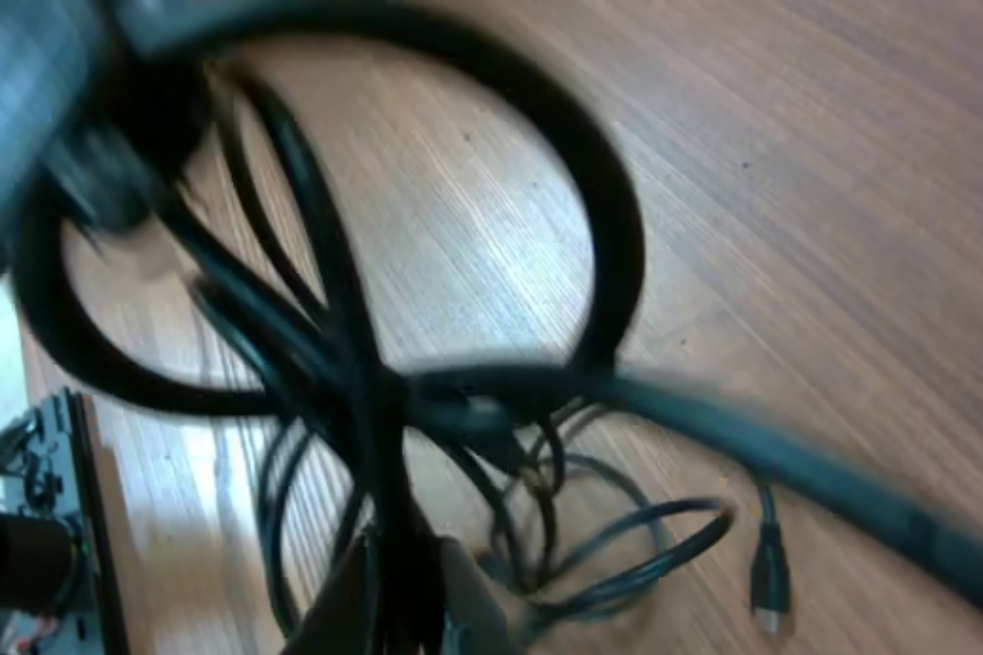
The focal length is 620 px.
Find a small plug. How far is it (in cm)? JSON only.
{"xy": [771, 570], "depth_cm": 31.0}
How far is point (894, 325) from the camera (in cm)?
33.5
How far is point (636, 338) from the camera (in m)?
0.382
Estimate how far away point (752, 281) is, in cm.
37.0
